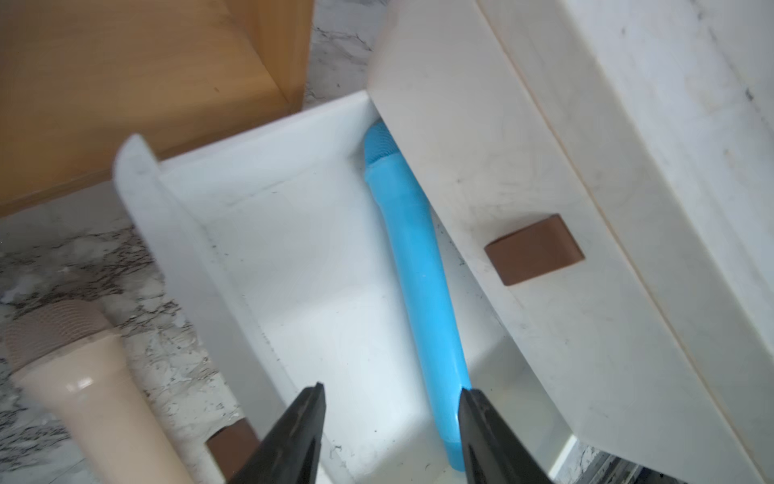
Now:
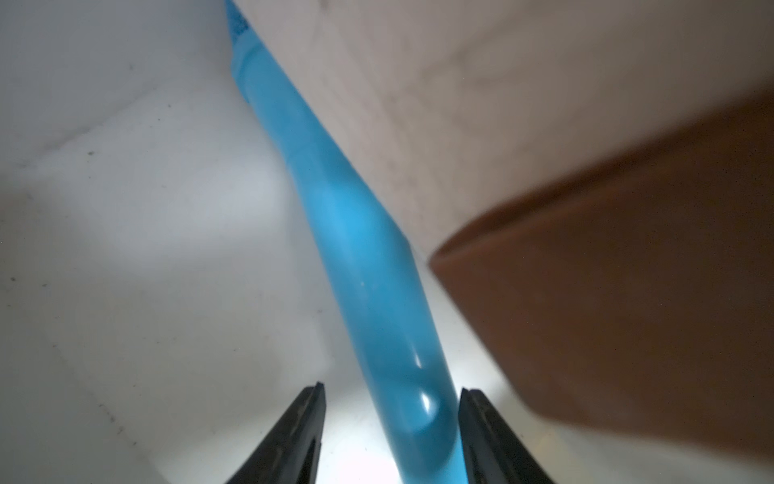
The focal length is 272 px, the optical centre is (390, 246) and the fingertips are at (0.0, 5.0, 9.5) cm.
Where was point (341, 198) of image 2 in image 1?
[413, 234]
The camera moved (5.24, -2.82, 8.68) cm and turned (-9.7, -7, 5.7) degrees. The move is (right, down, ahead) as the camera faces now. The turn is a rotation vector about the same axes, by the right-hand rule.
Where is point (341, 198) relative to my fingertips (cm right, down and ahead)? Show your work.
Match in image 1: (413, 234)
Lens distortion: small
Without the rotation = (413, 234) rotated by (9.7, 7, -5.7) degrees = (444, 182)
Parallax in x = 444 - 341 = 103 px
Pixels from centre = 444 - 390 = 54 px
Depth = (focal length * move right - pixels from centre * move ahead) / parallax = (272 * 5.24 - 54 * 8.68) / 103 = (1425.28 - 468.72) / 103 = 956.56 / 103 = 9.3 cm
Right of the camera = (x - centre x) * depth / focal length = (341 - 390) * 9.3 / 272 = -1.7 cm
Down from the camera = (y - centre y) * depth / focal length = (198 - 246) * 9.3 / 272 = -1.6 cm
From the fingertips = (right, down, depth) - fingertips = (-1.7, -1.6, 9.3) - (0.0, 5.0, 9.5) = (-1.7, -6.6, -0.2) cm
Is that point where the fingertips would close? no
